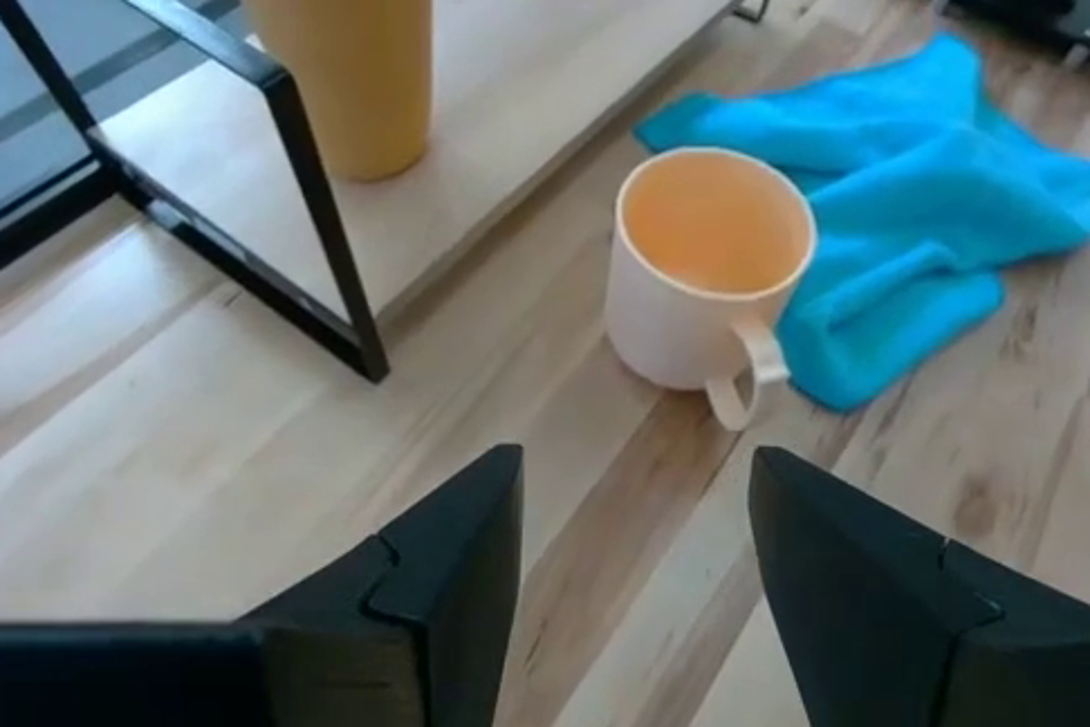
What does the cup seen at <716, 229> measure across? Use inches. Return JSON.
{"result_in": 3.0}

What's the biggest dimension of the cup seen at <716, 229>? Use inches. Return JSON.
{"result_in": 4.4}

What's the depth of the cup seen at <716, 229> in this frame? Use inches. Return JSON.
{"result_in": 14.2}

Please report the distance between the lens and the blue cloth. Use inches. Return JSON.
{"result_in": 16.2}

